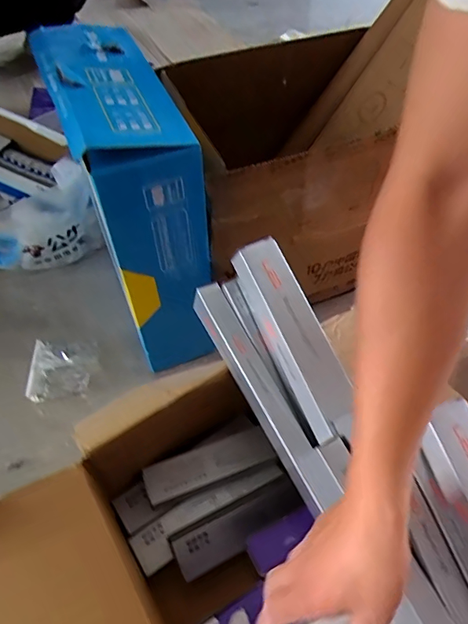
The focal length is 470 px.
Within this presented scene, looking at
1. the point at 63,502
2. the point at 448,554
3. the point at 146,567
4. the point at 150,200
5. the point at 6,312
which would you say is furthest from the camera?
the point at 6,312

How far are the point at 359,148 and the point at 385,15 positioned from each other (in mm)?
331

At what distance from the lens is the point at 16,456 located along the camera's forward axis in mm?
734

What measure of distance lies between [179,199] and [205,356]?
35.4 cm

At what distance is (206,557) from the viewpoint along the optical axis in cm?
60.6

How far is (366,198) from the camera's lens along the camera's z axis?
731 millimetres

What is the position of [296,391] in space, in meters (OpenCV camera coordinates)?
(0.072, 0.092, 0.535)

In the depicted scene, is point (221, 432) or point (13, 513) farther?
point (221, 432)

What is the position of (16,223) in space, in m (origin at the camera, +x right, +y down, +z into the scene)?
(-0.411, -0.167, 0.878)

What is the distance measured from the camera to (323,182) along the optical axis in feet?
2.23

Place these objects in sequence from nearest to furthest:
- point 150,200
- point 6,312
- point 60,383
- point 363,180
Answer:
1. point 150,200
2. point 363,180
3. point 60,383
4. point 6,312

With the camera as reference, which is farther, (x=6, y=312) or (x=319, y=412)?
(x=6, y=312)

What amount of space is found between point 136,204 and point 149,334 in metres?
0.26

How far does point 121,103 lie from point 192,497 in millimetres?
530

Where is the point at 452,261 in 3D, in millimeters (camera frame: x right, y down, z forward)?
(149, -35, 317)

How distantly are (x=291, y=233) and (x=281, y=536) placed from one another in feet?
1.42

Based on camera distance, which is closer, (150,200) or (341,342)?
(150,200)

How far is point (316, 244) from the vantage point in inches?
30.61

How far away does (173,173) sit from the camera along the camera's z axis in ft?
1.73

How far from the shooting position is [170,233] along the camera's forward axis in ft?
1.96

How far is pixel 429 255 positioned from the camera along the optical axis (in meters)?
0.32

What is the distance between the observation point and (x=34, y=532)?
465 mm

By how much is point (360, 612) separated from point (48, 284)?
817mm
